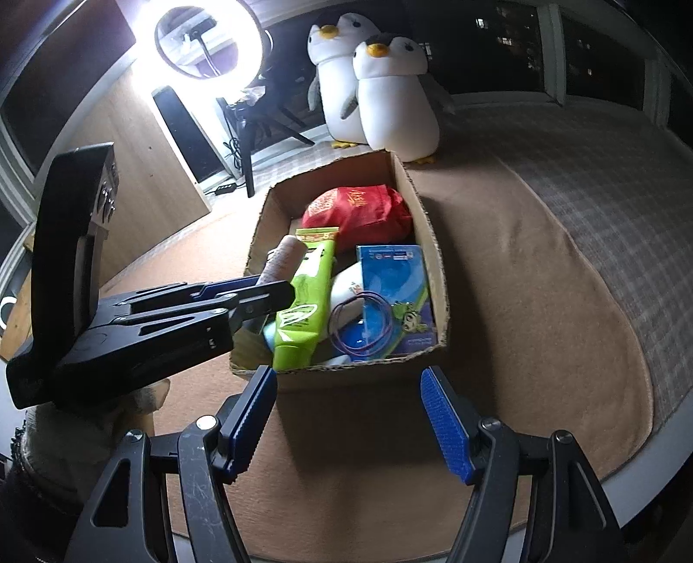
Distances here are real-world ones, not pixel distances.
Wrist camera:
- dist point (318, 148) to point (467, 332): 49.9 cm.
- lens-to-point (301, 425) distance: 22.0 cm.
- camera proximity point (467, 332) vs point (483, 394): Point (483, 394).
- point (318, 148)/point (432, 206) closer to camera: Point (432, 206).
- point (250, 163) distance to camera: 45.4 cm.
